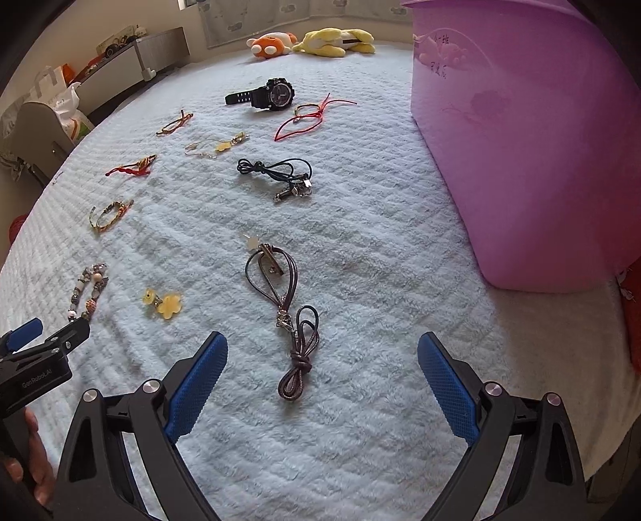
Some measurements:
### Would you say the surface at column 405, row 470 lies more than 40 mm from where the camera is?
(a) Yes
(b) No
(a) Yes

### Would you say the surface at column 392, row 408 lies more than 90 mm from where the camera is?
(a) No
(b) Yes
(b) Yes

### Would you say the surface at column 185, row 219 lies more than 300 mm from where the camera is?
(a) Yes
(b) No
(b) No

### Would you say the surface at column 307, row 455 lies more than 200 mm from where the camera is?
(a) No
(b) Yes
(a) No

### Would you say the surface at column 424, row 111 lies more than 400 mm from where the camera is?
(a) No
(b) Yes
(a) No

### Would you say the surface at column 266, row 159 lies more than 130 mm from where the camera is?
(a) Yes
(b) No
(a) Yes

